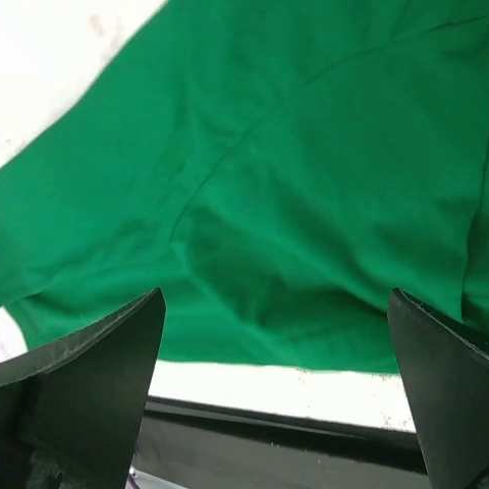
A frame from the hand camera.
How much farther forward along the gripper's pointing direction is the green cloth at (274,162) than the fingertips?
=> Around 6.8 cm
